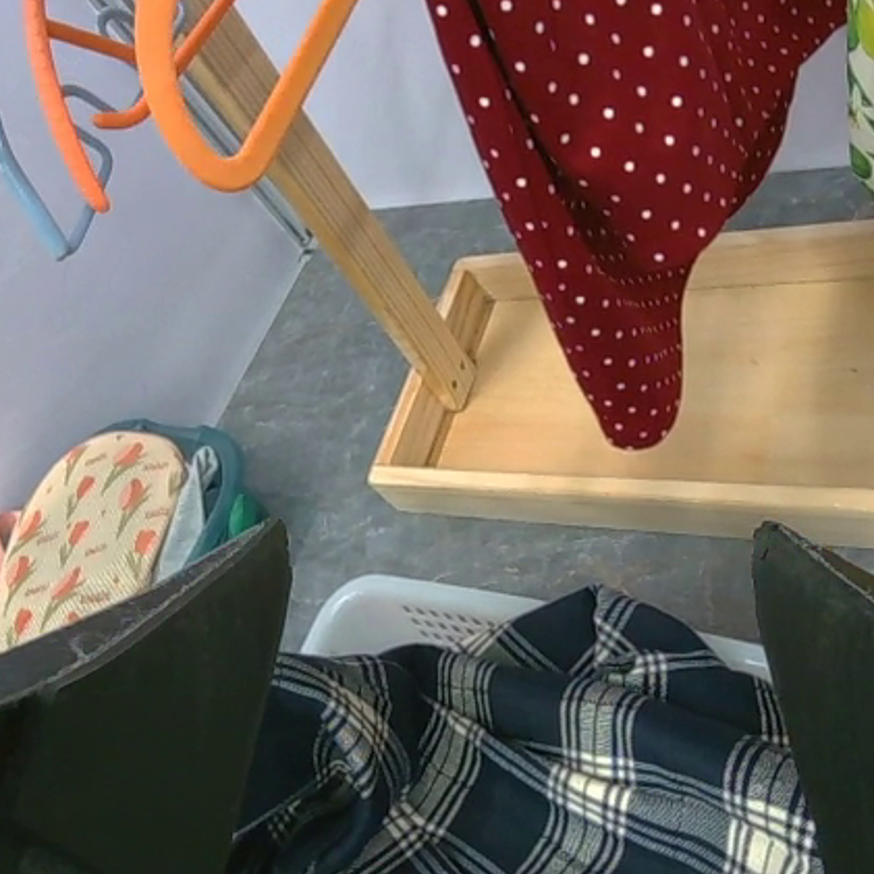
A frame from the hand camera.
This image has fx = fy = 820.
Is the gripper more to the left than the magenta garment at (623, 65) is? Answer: Yes
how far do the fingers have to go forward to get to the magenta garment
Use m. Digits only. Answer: 0.168
